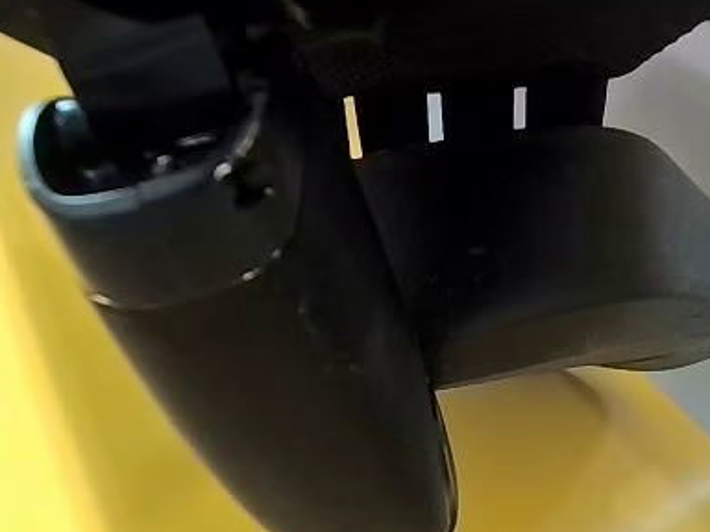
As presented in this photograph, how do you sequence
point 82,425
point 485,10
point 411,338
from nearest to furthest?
point 485,10 → point 411,338 → point 82,425

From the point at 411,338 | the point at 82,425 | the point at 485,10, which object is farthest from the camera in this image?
the point at 82,425

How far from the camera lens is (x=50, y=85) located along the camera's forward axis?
32.6cm

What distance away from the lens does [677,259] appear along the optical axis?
0.083m

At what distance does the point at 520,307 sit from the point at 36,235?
214 mm

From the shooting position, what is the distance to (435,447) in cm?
7.9

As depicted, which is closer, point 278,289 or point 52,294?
point 278,289

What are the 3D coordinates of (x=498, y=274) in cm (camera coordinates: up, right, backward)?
(-0.1, 2.1, -8.1)

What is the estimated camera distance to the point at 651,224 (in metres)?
0.083

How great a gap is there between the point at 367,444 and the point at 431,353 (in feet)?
0.054

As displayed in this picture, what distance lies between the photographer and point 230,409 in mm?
67

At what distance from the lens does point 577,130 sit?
0.291 ft

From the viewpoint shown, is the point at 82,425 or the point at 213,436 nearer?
the point at 213,436

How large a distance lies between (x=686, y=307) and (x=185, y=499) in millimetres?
152

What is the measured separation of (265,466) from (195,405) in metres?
0.013

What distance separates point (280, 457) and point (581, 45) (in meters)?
0.060

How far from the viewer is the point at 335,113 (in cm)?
6.7

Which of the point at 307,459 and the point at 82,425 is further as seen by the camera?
the point at 82,425

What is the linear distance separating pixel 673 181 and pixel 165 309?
3.19 inches

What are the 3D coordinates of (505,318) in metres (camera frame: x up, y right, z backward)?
(-0.008, 0.022, -0.078)

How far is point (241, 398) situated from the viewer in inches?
2.61

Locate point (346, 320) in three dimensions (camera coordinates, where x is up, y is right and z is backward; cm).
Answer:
(-0.6, -0.1, -6.4)

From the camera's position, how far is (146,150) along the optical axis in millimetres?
59
